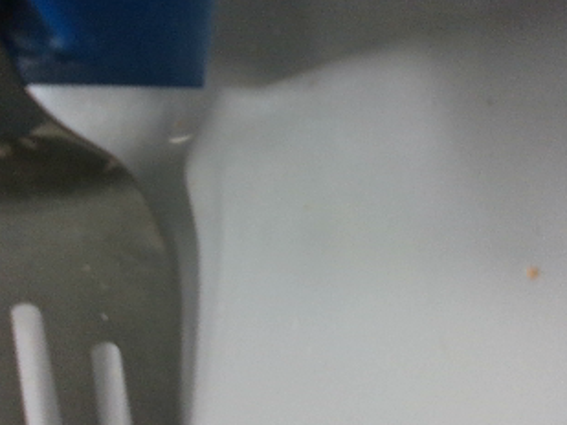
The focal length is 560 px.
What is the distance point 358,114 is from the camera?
7.6cm

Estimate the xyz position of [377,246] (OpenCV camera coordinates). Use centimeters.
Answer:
(1.4, 0.5, 8.1)

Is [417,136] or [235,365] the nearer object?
[417,136]

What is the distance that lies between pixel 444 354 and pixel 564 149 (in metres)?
0.034

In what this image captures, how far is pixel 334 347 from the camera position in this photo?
0.288 ft

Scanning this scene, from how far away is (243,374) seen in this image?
0.311 ft

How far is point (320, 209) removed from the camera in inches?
3.24

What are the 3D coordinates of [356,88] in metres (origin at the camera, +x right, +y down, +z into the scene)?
(0.010, -0.017, 0.076)

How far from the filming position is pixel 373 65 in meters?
0.074

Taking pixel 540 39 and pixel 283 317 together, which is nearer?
pixel 540 39

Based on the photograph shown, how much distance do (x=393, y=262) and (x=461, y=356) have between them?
17 mm

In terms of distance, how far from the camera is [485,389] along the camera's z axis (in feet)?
0.272

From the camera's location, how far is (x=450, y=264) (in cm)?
7.9

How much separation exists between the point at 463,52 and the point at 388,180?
0.063ft

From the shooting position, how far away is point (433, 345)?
0.083 meters

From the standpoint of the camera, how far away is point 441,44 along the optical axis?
7.0cm

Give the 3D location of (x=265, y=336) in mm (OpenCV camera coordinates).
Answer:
(-3, 20, 91)

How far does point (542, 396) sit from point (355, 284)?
0.101 ft

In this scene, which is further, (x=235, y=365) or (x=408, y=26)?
(x=235, y=365)
